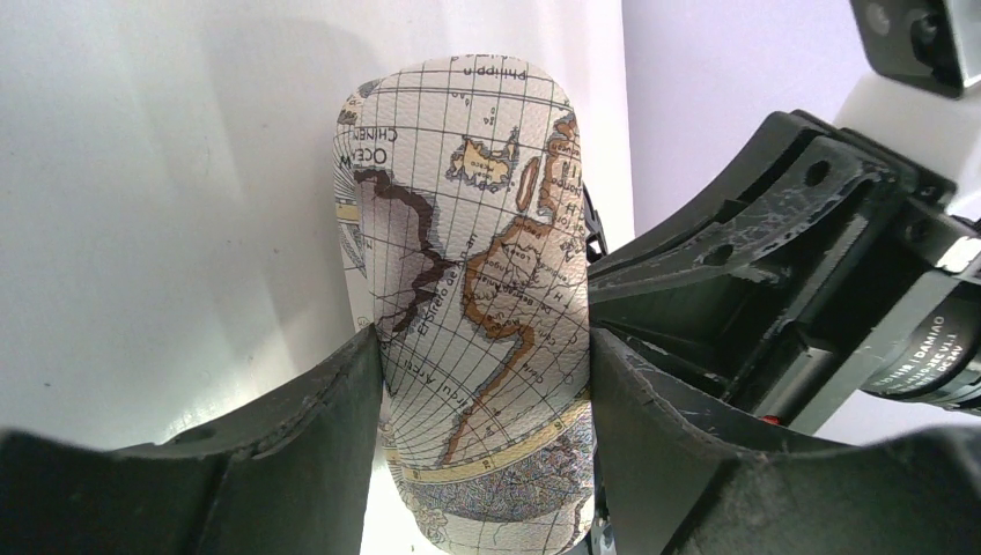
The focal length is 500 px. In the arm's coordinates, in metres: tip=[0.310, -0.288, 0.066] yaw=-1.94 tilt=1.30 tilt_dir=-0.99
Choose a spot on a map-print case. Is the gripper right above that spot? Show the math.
Map-print case: at (474, 290)
Where the gripper would land: (337, 333)
Gap right in the image ≈ -0.023 m, after correcting for the viewing angle (in raw pixels, the point is right of the landing spot)
Gap up in the image ≈ 0.015 m
Image right, in the arm's axes = (cos(yaw), sin(yaw)) = (cos(-1.94), sin(-1.94)) = (-0.361, -0.933)
Image up, in the arm's axes = (-sin(yaw), cos(yaw)) = (0.933, -0.361)
Move = gap right × image right + gap up × image up = -0.023 × (-0.361, -0.933) + 0.015 × (0.933, -0.361) = (0.022, 0.016) m
New position = tip + move = (0.310, -0.288) + (0.022, 0.016) = (0.332, -0.272) m
Distance to move = √(0.022² + 0.016²) = 0.027 m
Lined up (within 0.02 m)? 0.027 ≥ 0.02, so no
